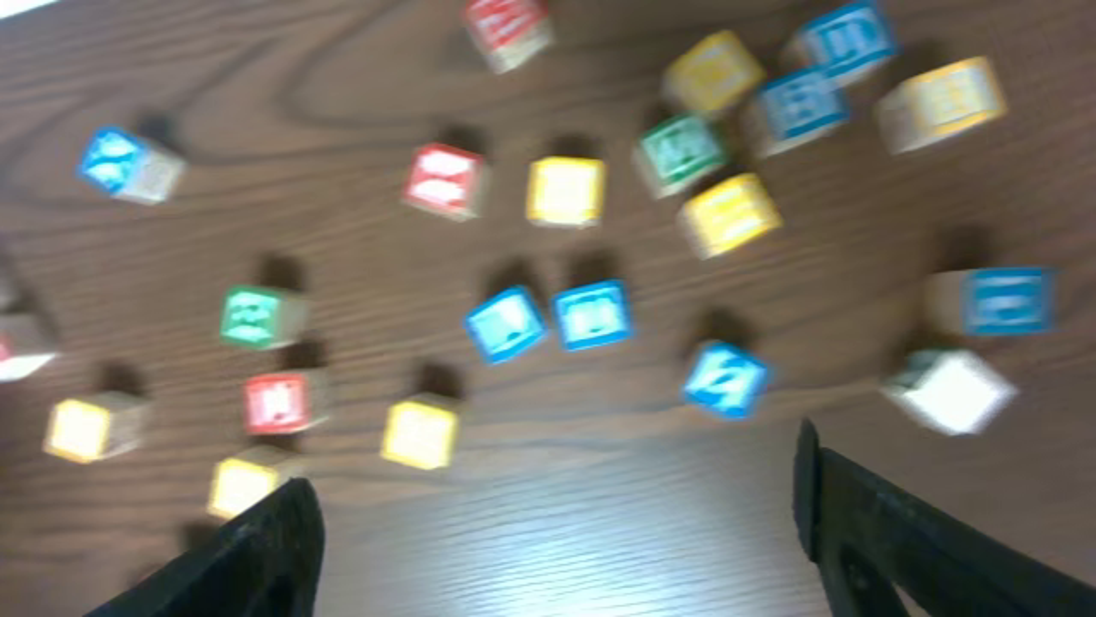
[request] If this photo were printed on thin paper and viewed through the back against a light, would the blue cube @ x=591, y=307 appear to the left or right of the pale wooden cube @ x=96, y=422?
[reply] Left
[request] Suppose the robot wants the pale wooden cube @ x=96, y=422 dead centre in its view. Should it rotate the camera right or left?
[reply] Left
